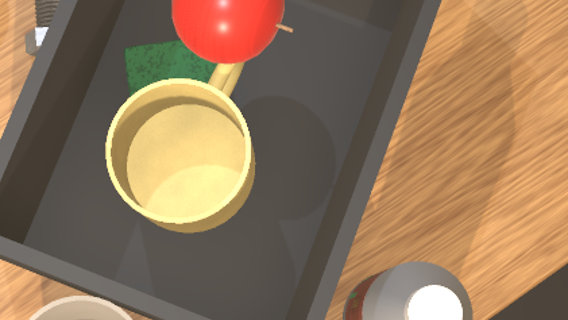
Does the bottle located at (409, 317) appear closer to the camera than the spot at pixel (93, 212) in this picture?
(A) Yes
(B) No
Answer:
A
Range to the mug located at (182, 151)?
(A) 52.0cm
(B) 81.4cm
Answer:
B
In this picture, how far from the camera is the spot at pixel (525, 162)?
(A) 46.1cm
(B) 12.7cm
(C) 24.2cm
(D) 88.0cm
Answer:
D
